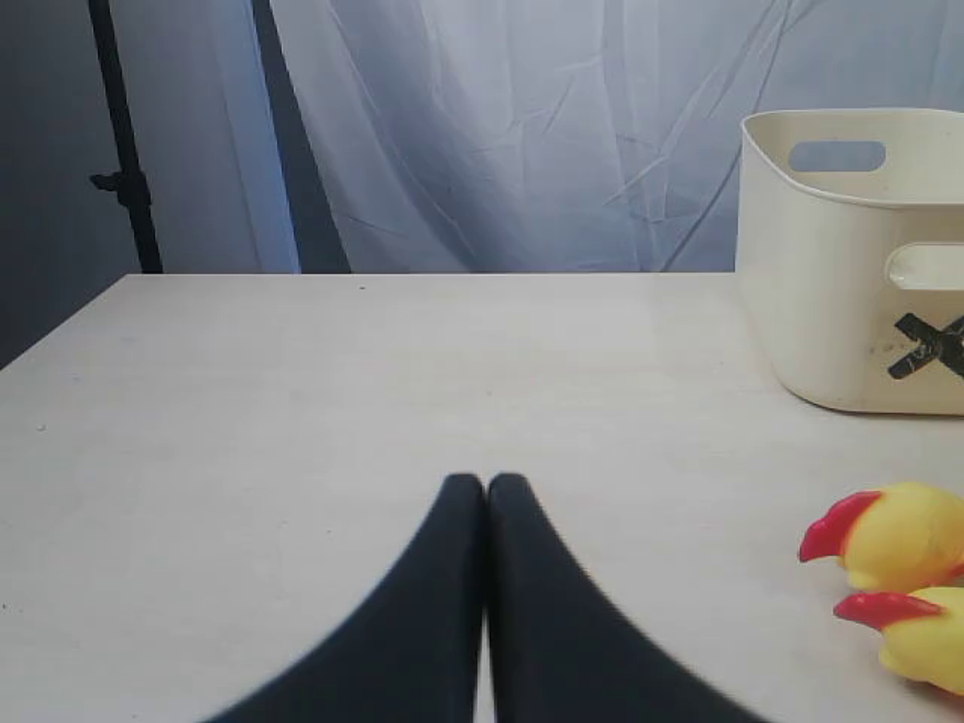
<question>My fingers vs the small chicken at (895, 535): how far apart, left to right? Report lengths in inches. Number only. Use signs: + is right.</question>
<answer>6.9</answer>
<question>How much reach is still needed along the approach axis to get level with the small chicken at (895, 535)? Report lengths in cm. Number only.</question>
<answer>16.9</answer>
